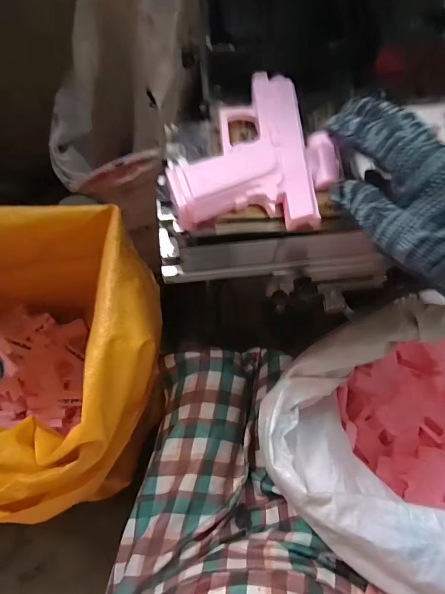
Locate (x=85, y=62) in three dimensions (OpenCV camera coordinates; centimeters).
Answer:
(-23.2, -39.3, 68.4)

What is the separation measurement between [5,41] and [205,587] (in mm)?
1368

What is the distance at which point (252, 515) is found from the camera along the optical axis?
0.456 meters

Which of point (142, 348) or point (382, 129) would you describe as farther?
point (142, 348)

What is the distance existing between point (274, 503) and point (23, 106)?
1248 millimetres

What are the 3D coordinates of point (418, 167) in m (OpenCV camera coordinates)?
(0.116, -0.075, 0.227)

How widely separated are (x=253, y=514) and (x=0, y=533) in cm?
84.9

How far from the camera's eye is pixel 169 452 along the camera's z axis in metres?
0.475

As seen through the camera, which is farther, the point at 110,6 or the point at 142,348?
the point at 110,6

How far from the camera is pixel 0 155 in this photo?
1.120 metres

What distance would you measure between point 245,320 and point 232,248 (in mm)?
315

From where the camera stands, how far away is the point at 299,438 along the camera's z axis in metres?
0.453

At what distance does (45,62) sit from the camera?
117.6 centimetres

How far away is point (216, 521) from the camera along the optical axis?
16.64 inches

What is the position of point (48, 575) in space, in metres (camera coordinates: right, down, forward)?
(-0.485, 0.778, 0.973)

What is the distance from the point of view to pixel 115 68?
702mm

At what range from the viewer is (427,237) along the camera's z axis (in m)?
0.224

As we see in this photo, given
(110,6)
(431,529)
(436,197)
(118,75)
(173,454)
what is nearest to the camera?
(436,197)

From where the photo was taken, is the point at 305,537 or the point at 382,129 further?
the point at 305,537

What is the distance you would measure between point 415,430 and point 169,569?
41.4 cm

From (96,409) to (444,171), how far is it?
37.9 cm

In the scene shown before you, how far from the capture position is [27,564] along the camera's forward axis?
95.0cm

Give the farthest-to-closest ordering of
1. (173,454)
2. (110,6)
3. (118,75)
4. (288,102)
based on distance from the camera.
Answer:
(118,75)
(110,6)
(173,454)
(288,102)
